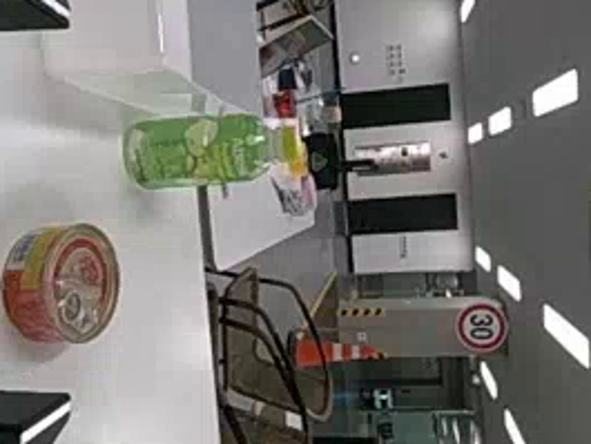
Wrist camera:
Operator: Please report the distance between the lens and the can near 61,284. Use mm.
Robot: ~296 mm.
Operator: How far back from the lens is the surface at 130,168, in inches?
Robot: ~16.9 in.
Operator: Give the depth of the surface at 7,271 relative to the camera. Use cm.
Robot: ~28.7 cm.
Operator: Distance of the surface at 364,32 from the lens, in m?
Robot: ~7.916 m.
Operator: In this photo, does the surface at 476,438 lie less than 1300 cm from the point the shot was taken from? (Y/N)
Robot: Y.
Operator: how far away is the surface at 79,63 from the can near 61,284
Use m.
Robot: ~0.149 m.
